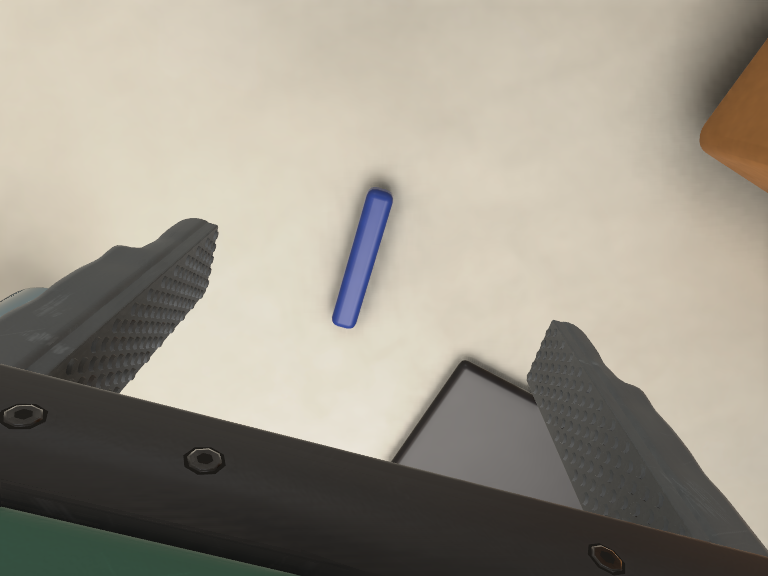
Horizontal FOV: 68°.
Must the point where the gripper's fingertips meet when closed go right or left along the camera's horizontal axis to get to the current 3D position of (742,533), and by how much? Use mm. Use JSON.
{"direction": "right", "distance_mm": 66}

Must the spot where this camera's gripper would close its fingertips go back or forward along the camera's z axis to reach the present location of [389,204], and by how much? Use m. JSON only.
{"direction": "forward", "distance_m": 0.138}

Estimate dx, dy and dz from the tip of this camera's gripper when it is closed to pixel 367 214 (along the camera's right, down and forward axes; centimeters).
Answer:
(-0.8, -4.8, 14.0)

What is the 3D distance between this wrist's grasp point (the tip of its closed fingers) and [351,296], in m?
0.16

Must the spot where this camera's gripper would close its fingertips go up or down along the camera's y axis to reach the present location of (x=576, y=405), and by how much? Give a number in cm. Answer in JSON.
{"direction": "down", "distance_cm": 2.6}

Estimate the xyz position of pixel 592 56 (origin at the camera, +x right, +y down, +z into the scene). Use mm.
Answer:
(113, -126, 308)

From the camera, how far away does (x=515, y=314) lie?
0.36 metres

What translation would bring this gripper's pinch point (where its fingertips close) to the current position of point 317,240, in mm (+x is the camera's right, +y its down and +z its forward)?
(-39, -35, 161)

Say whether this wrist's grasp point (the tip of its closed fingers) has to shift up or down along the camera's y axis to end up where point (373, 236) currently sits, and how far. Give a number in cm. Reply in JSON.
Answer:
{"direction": "up", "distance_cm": 3.6}

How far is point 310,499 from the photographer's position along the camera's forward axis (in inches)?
2.55

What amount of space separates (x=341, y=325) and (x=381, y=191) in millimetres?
87

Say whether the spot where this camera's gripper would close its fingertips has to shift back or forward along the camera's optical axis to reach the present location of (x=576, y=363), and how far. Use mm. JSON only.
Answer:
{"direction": "back", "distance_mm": 25}

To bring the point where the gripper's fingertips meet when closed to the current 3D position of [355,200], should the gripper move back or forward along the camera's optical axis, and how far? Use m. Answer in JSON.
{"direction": "forward", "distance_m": 0.152}

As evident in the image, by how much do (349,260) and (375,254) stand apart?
0.02 metres

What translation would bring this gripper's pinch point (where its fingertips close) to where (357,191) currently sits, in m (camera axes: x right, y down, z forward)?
(-0.014, -0.063, 0.150)

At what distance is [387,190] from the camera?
329mm

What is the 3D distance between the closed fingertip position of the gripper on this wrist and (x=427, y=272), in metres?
0.17

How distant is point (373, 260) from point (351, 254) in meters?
0.01

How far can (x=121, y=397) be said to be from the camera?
0.07 metres

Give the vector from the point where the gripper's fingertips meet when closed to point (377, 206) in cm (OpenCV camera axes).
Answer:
(-0.2, -5.2, 13.7)
